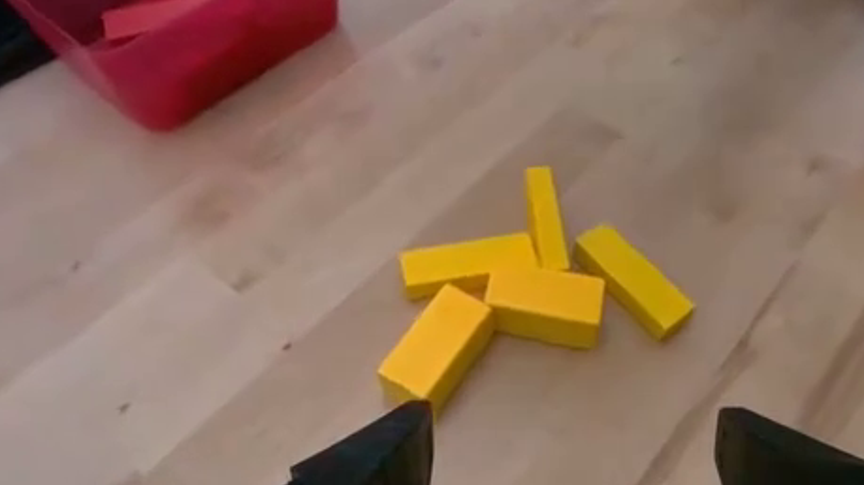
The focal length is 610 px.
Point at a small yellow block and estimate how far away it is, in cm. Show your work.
Position in the image: (460, 262)
Endpoints: (404, 275), (534, 255)
Size in the image = sqrt((534 - 404)^2 + (275 - 255)^2) = 132 px
Actual size: about 7.3 cm
Depth = focal length * actual size / size in the image = 610 * 7.3 / 132 = 33.7 cm
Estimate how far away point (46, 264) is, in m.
0.35
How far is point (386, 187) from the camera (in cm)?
38.6
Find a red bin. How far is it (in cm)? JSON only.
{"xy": [162, 74], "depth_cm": 37.1}
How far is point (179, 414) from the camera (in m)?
0.31
